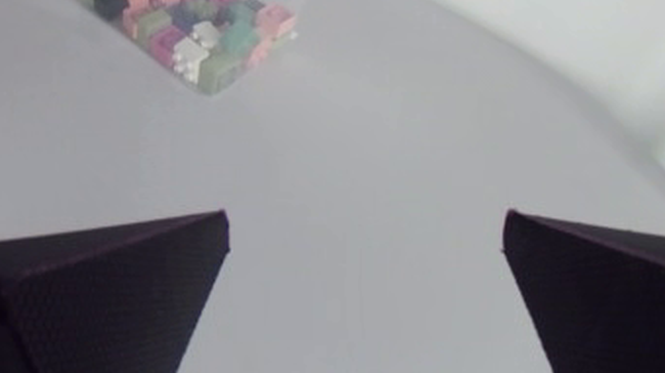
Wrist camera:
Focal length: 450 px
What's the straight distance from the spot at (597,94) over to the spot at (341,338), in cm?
63.5
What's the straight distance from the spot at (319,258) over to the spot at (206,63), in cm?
20.0
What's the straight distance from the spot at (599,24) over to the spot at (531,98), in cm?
19.2
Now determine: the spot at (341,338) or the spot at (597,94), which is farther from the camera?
spot at (597,94)
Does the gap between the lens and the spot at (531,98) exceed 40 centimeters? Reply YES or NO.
YES
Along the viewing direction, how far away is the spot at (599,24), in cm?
58.5
